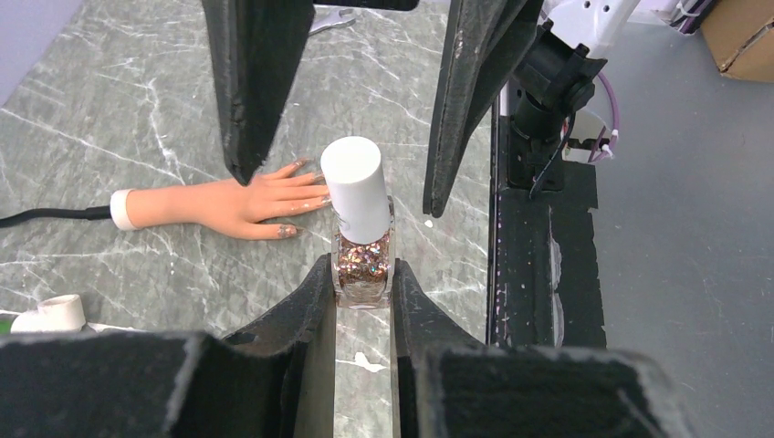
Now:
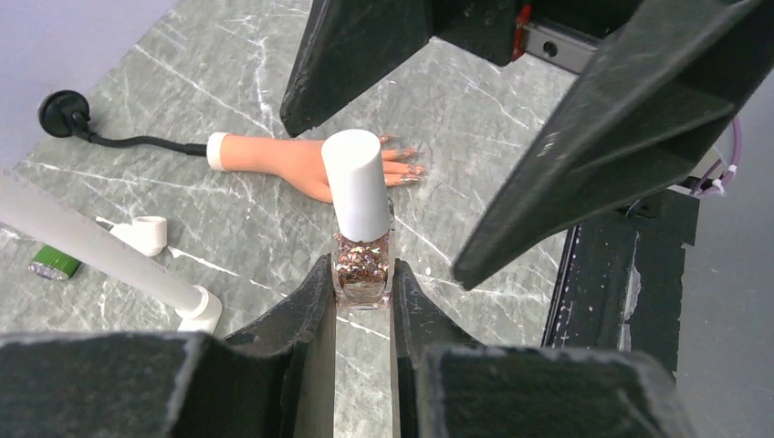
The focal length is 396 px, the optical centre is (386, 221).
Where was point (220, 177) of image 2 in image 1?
[133, 236]
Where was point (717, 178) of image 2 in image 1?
[605, 143]
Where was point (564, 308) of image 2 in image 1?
[500, 292]
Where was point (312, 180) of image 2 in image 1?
[233, 219]
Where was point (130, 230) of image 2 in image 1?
[38, 317]
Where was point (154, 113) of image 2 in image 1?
[41, 181]
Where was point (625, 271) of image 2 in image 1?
[546, 244]
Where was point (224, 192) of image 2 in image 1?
[140, 251]
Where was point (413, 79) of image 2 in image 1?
[316, 98]
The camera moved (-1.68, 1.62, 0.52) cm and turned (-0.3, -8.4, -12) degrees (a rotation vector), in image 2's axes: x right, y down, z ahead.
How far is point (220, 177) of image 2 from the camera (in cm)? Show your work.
In image 1: (133, 236)
Lens distortion: small
With the camera's turn undone = (133, 236) rotated by (0.3, 8.4, 12) degrees = (210, 190)
Disparity in y = 190 - 177 = 13 px
Pixels from centre = 190 - 221 = -31 px
Depth = (focal length * move down - pixels from centre * move ahead) / disparity = (396 * 1.62 - (-31) * 0.52) / 13 = (641.52 - (-16.12)) / 13 = 657.64 / 13 = 50.6 cm
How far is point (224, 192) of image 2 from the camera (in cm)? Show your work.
In image 1: (140, 251)
Lens distortion: small
With the camera's turn undone = (140, 251) rotated by (0.3, 8.4, 12) degrees = (213, 205)
Disparity in y = 205 - 192 = 13 px
Pixels from centre = 205 - 221 = -16 px
Depth = (focal length * move down - pixels from centre * move ahead) / disparity = (396 * 1.62 - (-16) * 0.52) / 13 = (641.52 - (-8.32)) / 13 = 649.84 / 13 = 50.0 cm
